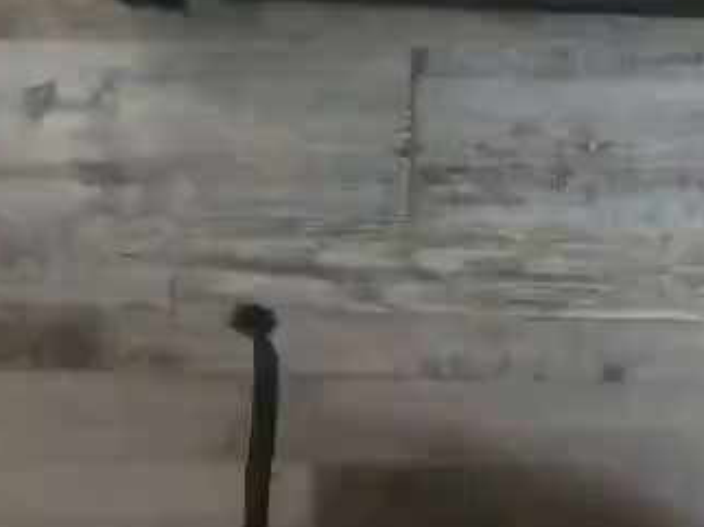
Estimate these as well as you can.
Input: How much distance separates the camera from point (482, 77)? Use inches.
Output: About 39.6 inches from the camera.
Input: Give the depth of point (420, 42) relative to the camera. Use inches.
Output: Close to 40.0 inches.
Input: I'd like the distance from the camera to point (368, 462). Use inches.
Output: 38.7 inches.
